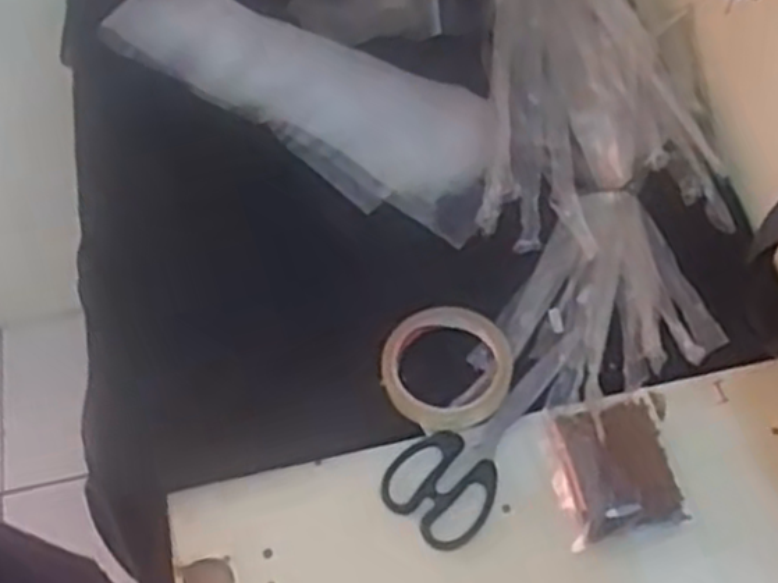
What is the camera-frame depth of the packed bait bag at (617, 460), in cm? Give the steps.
Edges: (599, 403), (630, 531)
Real size parallel to the image plane ~ 9.3 cm
Size in pixels = sqrt((630 - 599)**2 + (531 - 403)**2) = 132 px
Focal length ~ 1000 px
Distance = focal length * real size / size in pixels = 1000 * 9.3 / 132 = 70.5 cm
